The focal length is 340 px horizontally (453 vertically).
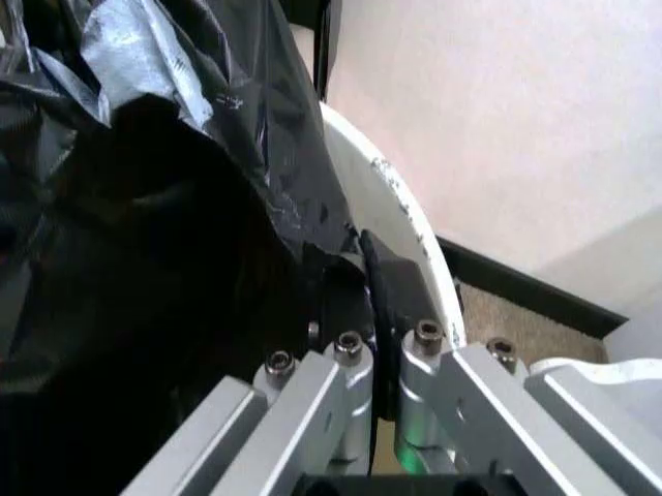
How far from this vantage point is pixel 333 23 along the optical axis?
0.295m

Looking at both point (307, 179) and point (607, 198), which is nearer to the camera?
point (307, 179)

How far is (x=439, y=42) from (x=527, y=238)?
0.898ft

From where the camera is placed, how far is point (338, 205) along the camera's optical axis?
135 millimetres

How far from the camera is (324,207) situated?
133mm

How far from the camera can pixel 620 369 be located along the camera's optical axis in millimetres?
483

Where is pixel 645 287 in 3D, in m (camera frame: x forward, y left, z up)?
(0.516, -0.494, -0.045)

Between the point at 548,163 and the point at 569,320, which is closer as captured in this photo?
the point at 548,163

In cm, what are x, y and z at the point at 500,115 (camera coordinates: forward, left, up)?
(40.6, -21.0, 12.2)

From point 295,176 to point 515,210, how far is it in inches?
17.62

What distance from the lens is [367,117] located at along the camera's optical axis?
440mm

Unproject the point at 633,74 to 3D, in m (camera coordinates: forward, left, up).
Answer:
(0.354, -0.325, 0.139)

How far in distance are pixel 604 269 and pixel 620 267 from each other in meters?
0.019

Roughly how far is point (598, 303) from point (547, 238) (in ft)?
0.521

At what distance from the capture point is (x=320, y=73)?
0.308m

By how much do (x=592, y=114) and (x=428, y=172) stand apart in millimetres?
189

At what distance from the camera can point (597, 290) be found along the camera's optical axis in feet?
1.769

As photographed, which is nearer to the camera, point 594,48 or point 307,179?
point 307,179

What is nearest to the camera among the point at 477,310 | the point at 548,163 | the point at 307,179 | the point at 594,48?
the point at 307,179

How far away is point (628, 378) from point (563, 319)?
12.1 cm

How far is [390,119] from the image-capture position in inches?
17.17

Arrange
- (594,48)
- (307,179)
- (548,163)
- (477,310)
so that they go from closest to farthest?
(307,179), (594,48), (548,163), (477,310)

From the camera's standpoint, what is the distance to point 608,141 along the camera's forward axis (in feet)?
1.304
